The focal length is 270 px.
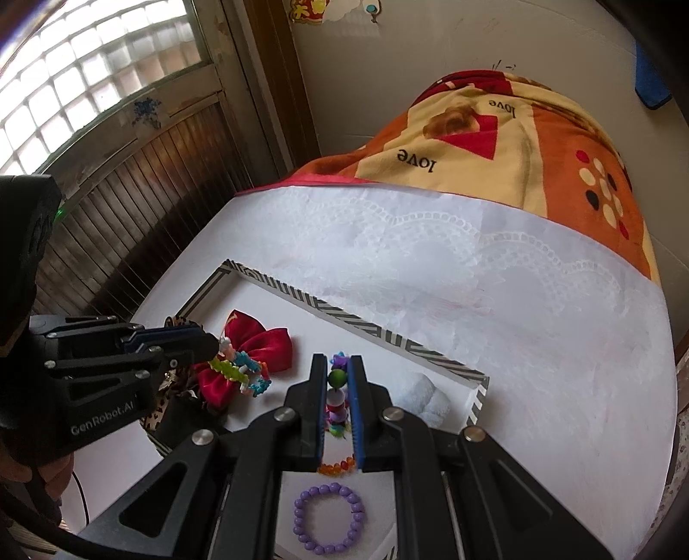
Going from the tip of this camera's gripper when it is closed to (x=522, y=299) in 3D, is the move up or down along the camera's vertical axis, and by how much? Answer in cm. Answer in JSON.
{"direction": "up", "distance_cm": 3.2}

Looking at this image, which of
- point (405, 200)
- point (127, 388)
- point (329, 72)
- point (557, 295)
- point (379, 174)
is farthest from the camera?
point (329, 72)

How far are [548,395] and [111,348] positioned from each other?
0.36 meters

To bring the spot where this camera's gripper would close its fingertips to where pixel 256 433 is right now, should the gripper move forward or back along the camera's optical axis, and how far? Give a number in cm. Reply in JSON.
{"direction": "back", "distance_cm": 6.6}

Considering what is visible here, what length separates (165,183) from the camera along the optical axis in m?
0.41

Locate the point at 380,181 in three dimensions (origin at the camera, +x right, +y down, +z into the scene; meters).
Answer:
(0.064, -0.148, 0.320)

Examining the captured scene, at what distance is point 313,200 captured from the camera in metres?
0.34

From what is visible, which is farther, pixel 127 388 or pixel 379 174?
pixel 379 174

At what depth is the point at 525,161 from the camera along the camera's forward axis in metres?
0.25

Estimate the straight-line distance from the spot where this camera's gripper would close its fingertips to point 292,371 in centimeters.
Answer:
13.8

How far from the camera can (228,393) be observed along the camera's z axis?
0.23 metres

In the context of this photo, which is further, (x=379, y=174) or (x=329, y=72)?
(x=329, y=72)

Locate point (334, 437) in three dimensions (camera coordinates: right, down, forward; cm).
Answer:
(0.2, 12.7, 21.0)

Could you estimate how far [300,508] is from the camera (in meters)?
0.17

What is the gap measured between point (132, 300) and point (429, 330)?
532 mm

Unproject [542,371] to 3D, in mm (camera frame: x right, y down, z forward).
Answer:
(214, 78, 198)

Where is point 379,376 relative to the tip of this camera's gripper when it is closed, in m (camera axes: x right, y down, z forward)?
(0.043, 0.040, 0.108)

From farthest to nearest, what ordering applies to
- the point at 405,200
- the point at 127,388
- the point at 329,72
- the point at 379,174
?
the point at 329,72 → the point at 379,174 → the point at 405,200 → the point at 127,388

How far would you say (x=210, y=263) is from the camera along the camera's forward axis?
14.67 inches

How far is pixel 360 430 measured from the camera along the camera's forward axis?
0.229 feet

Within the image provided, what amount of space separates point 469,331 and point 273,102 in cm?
63.3

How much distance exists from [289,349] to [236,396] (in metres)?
0.08

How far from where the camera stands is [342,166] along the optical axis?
0.36 m

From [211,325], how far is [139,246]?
280mm

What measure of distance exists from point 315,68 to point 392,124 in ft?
1.00

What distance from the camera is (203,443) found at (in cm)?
5.6

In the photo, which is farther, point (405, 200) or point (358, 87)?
point (358, 87)
